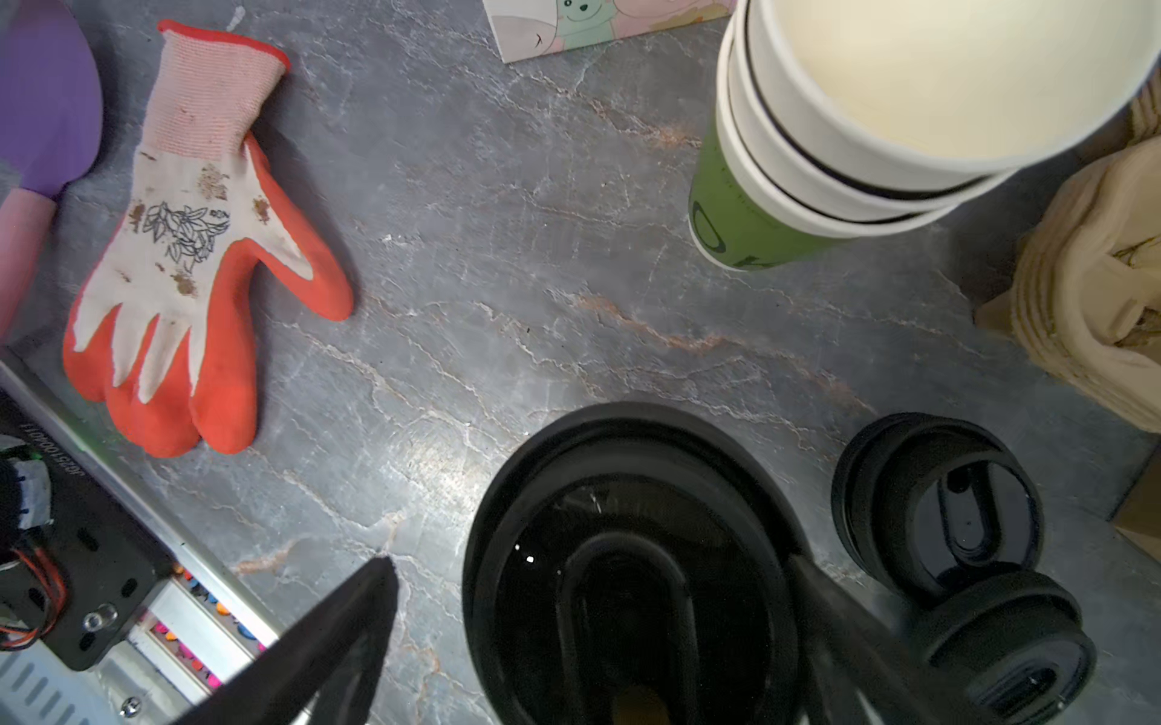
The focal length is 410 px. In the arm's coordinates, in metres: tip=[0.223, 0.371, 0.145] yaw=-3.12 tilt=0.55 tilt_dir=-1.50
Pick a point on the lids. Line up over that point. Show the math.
Lids: at (935, 501)
Spot straight below the gripper: (591, 472)
Gap right in the image ≈ 0.159 m
Gap up in the image ≈ -0.004 m
Image right, in the arm's axes = (cos(yaw), sin(yaw)) = (cos(-3.12), sin(-3.12)) = (-1.000, -0.022)
Image up, in the arm's axes = (-sin(yaw), cos(yaw)) = (0.022, -1.000)
Move = gap right · image right + gap up · image up = 0.159 · (-1.000, -0.022) + (-0.004) · (0.022, -1.000) = (-0.159, 0.001) m
New position = tip + move = (0.223, 0.371) + (-0.159, 0.001) = (0.064, 0.372) m
Distance to move = √((-0.159)² + 0.001²) = 0.159 m
Already lined up (within 0.02 m)? 0.159 ≥ 0.02, so no
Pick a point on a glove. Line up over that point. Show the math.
Glove: at (181, 251)
Spot straight below the gripper: (591, 472)
Gap right in the image ≈ -0.223 m
Gap up in the image ≈ 0.111 m
Image right, in the arm's axes = (cos(yaw), sin(yaw)) = (cos(-3.12), sin(-3.12)) = (-1.000, -0.022)
Image up, in the arm's axes = (-sin(yaw), cos(yaw)) = (0.022, -1.000)
Move = gap right · image right + gap up · image up = -0.223 · (-1.000, -0.022) + 0.111 · (0.022, -1.000) = (0.225, -0.106) m
New position = tip + move = (0.223, 0.371) + (0.225, -0.106) = (0.448, 0.265) m
Distance to move = √(0.225² + (-0.106)²) = 0.249 m
Already lined up (within 0.02 m)? 0.249 ≥ 0.02, so no
